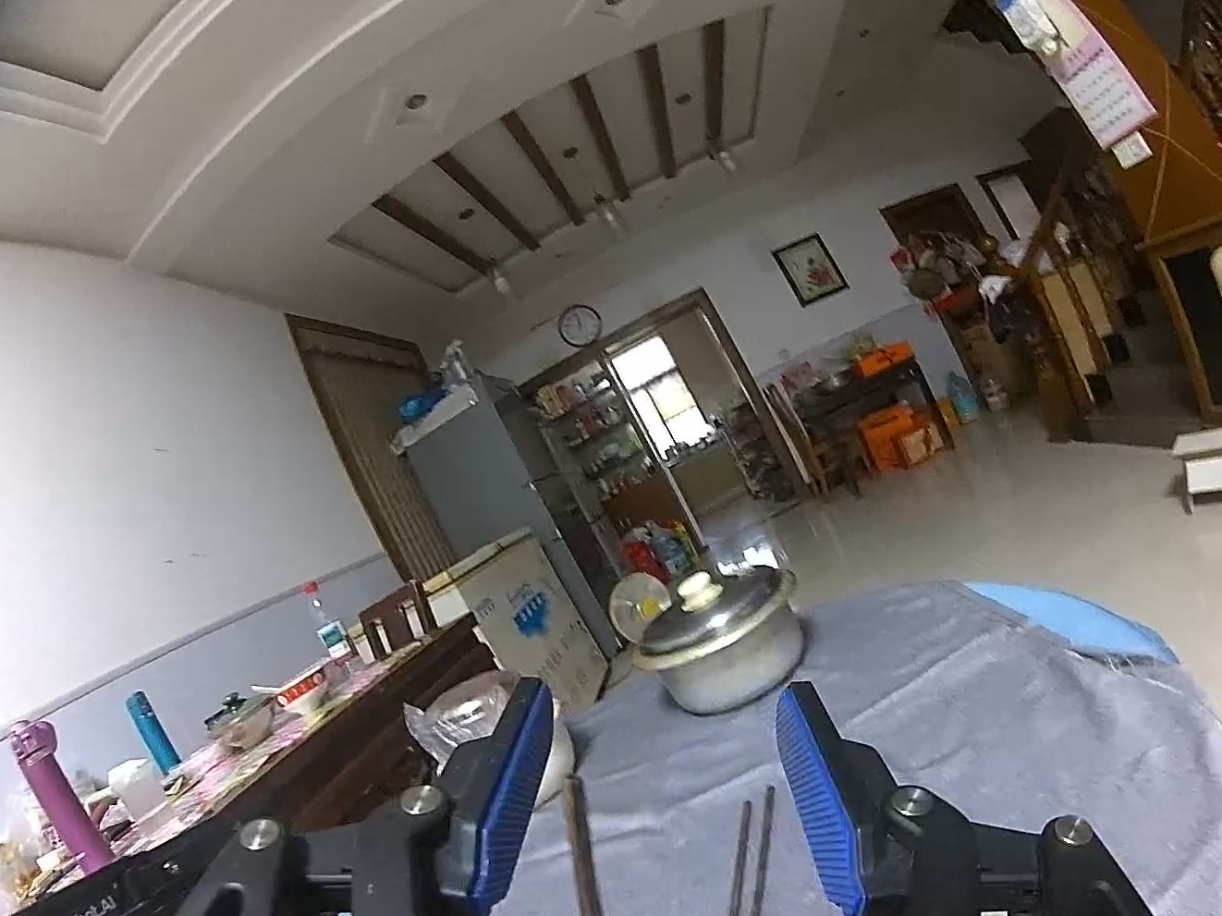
> Please compare the thin metal utensil at column 737, row 889 and the silver pot at column 727, row 642 and say which is nearer to the camera.
The thin metal utensil
> Set the gripper width for the silver pot at column 727, row 642: how wide is it? A rough figure will do.
0.20 m
> How long would a straight line from the silver pot at column 727, row 642 to the thin metal utensil at column 737, row 889 be? A rough figure will do.
0.28 m
